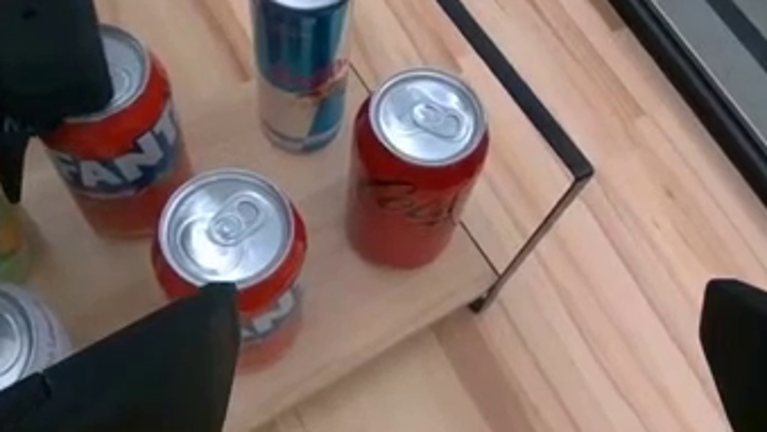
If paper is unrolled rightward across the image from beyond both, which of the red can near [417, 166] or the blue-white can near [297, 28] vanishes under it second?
the red can
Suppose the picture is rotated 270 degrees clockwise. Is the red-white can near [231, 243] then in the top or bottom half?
bottom
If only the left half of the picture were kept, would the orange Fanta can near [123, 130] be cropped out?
no
